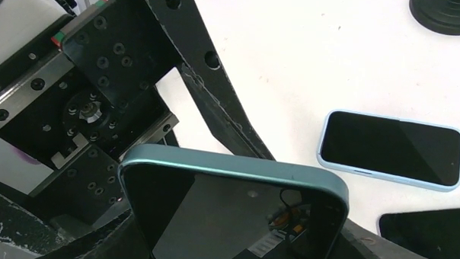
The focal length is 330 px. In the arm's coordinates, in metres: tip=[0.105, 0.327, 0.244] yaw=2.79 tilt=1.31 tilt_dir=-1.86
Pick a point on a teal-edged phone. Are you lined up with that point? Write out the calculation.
Teal-edged phone: at (242, 216)
Going straight down, the gripper lands at: (234, 207)
Gap right in the image ≈ 0.011 m
Gap up in the image ≈ -0.014 m
Image right, in the arm's axes = (cos(yaw), sin(yaw)) = (cos(2.79), sin(2.79)) = (-0.939, 0.344)
Image up, in the arm's axes = (-sin(yaw), cos(yaw)) = (-0.344, -0.939)
Move = gap right × image right + gap up × image up = 0.011 × (-0.939, 0.344) + (-0.014) × (-0.344, -0.939) = (-0.006, 0.017) m
Goal = tip + move = (0.105, 0.327) + (-0.006, 0.017) = (0.099, 0.344) m
Distance to move = √((-0.006)² + 0.017²) = 0.018 m
Lined up (within 0.02 m)? 0.018 < 0.02, so yes
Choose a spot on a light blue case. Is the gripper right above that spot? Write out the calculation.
Light blue case: at (363, 172)
Going straight down, the gripper lands at: (234, 207)
Gap right in the image ≈ 0.098 m
Gap up in the image ≈ 0.103 m
Image right, in the arm's axes = (cos(yaw), sin(yaw)) = (cos(2.79), sin(2.79)) = (-0.939, 0.344)
Image up, in the arm's axes = (-sin(yaw), cos(yaw)) = (-0.344, -0.939)
Move = gap right × image right + gap up × image up = 0.098 × (-0.939, 0.344) + 0.103 × (-0.344, -0.939) = (-0.127, -0.063) m
Goal = tip + move = (0.105, 0.327) + (-0.127, -0.063) = (-0.022, 0.264) m
Distance to move = √((-0.127)² + (-0.063)²) = 0.142 m
Lined up (within 0.02 m)? 0.142 ≥ 0.02, so no
